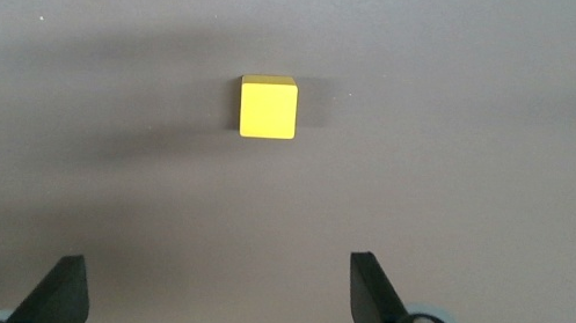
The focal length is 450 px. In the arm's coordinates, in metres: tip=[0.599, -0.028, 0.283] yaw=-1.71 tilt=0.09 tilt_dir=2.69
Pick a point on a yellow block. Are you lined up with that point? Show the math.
Yellow block: at (267, 96)
Where the gripper would land: (241, 108)
Error right in the picture ≈ 0.024 m
Error up in the picture ≈ 0.010 m
Picture right, in the arm's axes = (cos(yaw), sin(yaw)) = (cos(-1.71), sin(-1.71)) = (-0.139, -0.990)
Picture up, in the arm's axes = (-sin(yaw), cos(yaw)) = (0.990, -0.139)
Move = error right × picture right + error up × picture up = 0.024 × (-0.139, -0.990) + 0.010 × (0.990, -0.139) = (0.007, -0.025) m
New position = tip + move = (0.599, -0.028) + (0.007, -0.025) = (0.606, -0.053) m
Distance to move = √(0.007² + (-0.025)²) = 0.026 m
Lined up (within 0.02 m)? 0.026 ≥ 0.02, so no
